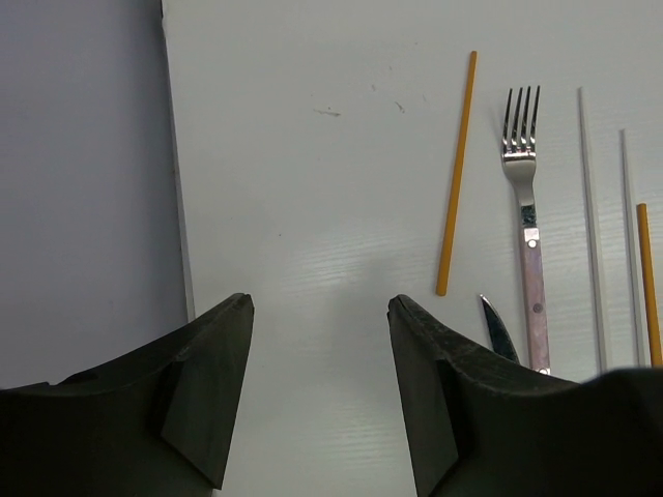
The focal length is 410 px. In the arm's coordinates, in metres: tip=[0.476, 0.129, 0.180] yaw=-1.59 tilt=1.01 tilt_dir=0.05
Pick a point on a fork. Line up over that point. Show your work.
Fork: pixel (519, 149)
Where the gripper would land: (349, 300)
Error right in the image ≈ 0.128 m
Error up in the image ≈ 0.109 m
Image right, in the arm's axes = (cos(yaw), sin(yaw)) = (cos(-1.59), sin(-1.59)) = (-0.019, -1.000)
Image up, in the arm's axes = (-sin(yaw), cos(yaw)) = (1.000, -0.019)
Move = error right × image right + error up × image up = 0.128 × (-0.019, -1.000) + 0.109 × (1.000, -0.019) = (0.107, -0.130) m
Target = tip + move = (0.476, 0.129) + (0.107, -0.130) = (0.583, -0.001) m
Length of the move = √(0.107² + (-0.130)²) = 0.168 m
Lined up already (within 0.02 m)? 0.168 ≥ 0.02, so no
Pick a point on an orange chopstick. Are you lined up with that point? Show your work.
Orange chopstick: pixel (448, 243)
Where the gripper would land: (349, 300)
Error right in the image ≈ 0.074 m
Error up in the image ≈ 0.041 m
Image right, in the arm's axes = (cos(yaw), sin(yaw)) = (cos(-1.59), sin(-1.59)) = (-0.019, -1.000)
Image up, in the arm's axes = (-sin(yaw), cos(yaw)) = (1.000, -0.019)
Move = error right × image right + error up × image up = 0.074 × (-0.019, -1.000) + 0.041 × (1.000, -0.019) = (0.040, -0.075) m
Target = tip + move = (0.476, 0.129) + (0.040, -0.075) = (0.516, 0.054) m
Length of the move = √(0.040² + (-0.075)²) = 0.085 m
Lined up (within 0.02 m)? 0.085 ≥ 0.02, so no
